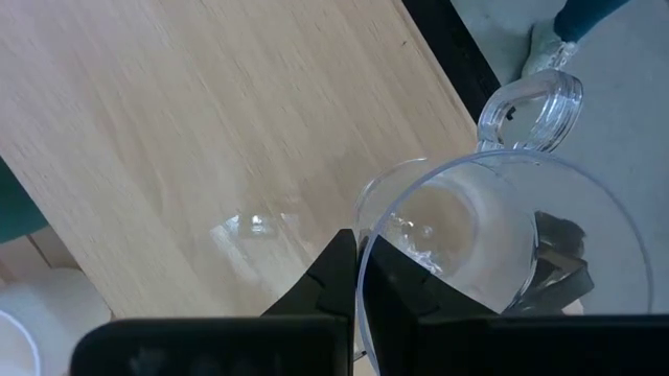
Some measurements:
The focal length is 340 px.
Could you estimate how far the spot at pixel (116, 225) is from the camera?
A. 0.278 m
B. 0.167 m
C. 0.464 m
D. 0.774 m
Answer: B. 0.167 m
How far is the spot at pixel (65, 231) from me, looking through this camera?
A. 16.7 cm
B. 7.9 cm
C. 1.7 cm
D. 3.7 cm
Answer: A. 16.7 cm
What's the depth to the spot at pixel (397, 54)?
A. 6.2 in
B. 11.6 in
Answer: A. 6.2 in
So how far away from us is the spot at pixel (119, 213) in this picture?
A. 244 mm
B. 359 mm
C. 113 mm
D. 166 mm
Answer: D. 166 mm
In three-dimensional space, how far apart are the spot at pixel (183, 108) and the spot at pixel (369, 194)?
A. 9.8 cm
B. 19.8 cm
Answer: A. 9.8 cm
